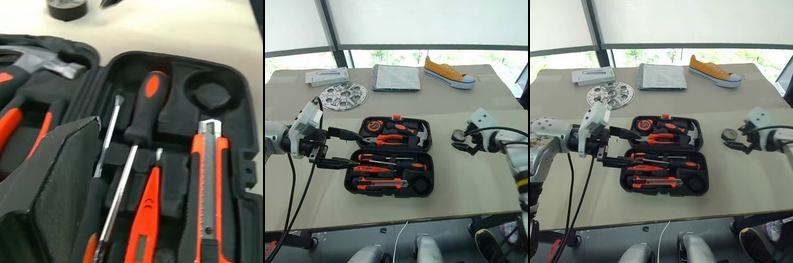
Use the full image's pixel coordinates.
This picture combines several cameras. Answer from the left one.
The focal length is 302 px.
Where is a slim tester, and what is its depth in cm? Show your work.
Pixel: (142, 233)
Edge pixels: (133, 222), (158, 228)
Size in the image = √((158 − 133)² + (228 − 222)²) = 26 px
Actual size ≈ 1.7 cm
Distance = focal length × actual size / size in the image = 302 × 1.7 / 26 = 19.7 cm
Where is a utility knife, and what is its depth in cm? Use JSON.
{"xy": [207, 203], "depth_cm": 21.2}
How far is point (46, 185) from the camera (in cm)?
6.4
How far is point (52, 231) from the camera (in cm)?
6.6
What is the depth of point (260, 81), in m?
0.333
